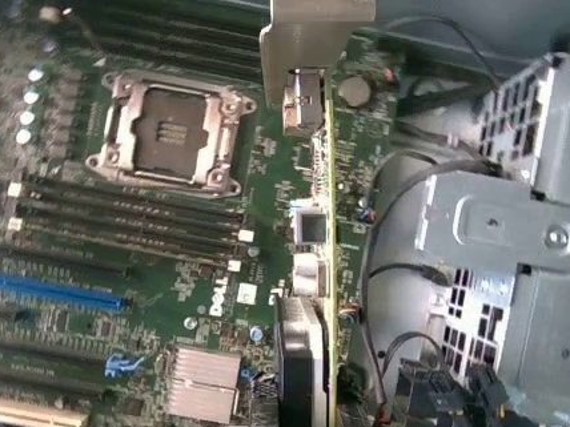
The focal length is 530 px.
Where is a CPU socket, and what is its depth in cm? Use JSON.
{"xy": [171, 127], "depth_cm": 34.5}
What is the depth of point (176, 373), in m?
0.342
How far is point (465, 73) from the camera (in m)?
0.366
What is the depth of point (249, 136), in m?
0.348
